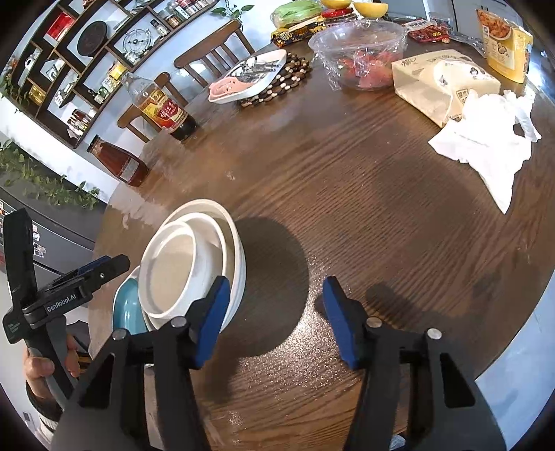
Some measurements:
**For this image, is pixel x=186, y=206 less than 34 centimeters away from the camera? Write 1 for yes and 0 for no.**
1

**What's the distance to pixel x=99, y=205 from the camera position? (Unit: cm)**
Around 117.1 centimeters

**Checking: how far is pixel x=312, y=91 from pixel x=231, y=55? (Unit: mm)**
Around 1061 millimeters

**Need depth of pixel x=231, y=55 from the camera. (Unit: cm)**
Around 91.6 centimeters

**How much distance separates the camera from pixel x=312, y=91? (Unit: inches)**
Around 11.0 inches

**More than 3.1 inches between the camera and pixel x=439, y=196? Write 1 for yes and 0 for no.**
1

